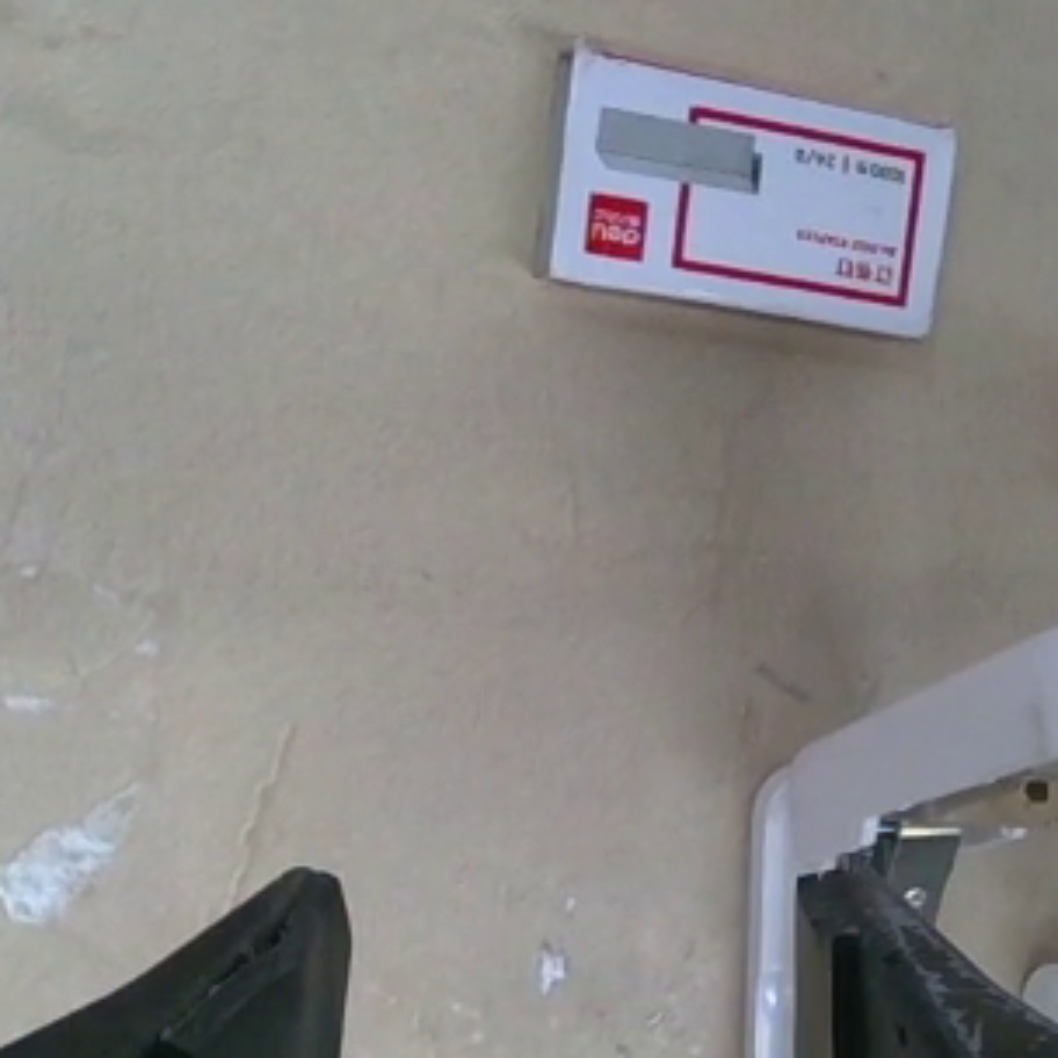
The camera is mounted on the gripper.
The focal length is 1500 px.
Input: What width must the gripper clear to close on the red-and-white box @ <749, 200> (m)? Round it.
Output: Best guess: 0.04 m.
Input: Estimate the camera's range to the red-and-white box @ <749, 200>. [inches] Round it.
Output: Somewhere near 10 in.
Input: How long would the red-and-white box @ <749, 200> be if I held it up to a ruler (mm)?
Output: Around 67 mm, longest side.
